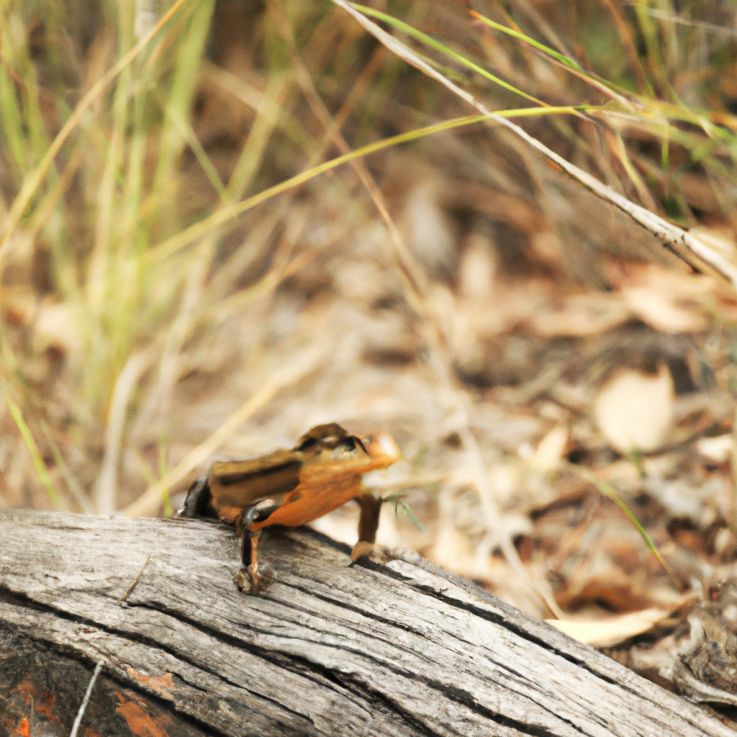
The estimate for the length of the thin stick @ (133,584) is 12mm.
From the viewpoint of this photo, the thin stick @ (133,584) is 179mm away.
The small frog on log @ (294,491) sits 171mm from the camera.
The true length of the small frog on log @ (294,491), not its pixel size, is 46mm.
